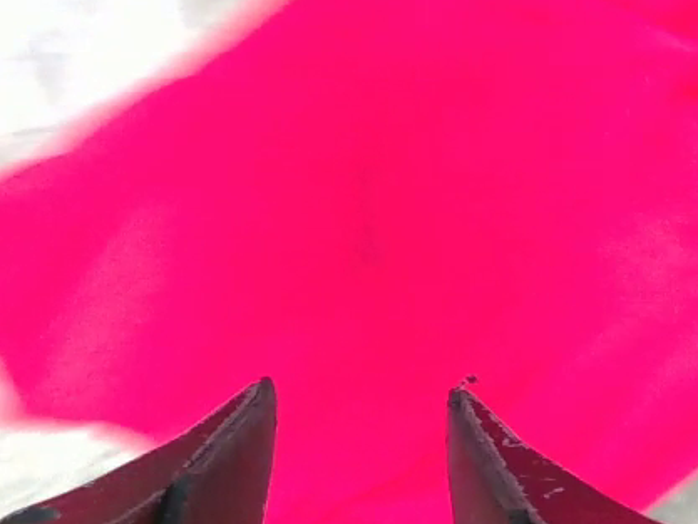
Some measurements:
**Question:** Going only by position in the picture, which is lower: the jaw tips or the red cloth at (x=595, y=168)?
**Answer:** the jaw tips

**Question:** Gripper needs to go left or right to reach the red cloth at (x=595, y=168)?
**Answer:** right

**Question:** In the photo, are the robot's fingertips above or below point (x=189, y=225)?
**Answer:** below

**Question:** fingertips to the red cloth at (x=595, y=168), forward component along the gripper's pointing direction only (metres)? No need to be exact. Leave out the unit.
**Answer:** 0.09

